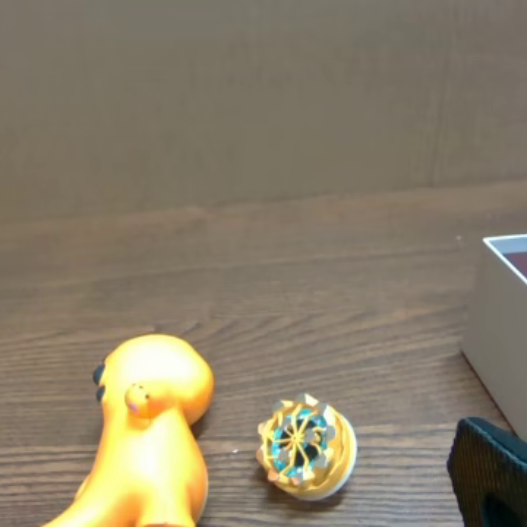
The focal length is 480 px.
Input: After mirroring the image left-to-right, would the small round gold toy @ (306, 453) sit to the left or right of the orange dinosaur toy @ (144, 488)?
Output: Left.
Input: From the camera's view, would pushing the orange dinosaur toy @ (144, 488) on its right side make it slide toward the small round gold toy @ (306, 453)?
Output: No.
